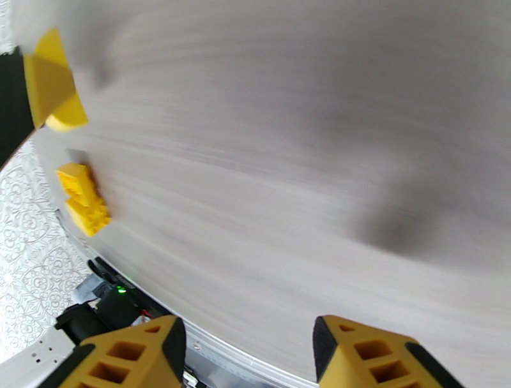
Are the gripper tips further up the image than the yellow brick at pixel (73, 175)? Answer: No.
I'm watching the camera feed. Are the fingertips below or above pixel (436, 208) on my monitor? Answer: Below.
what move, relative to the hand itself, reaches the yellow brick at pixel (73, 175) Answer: Left: 6.5 inches, up: 0.4 inches, forward: 5.2 inches.
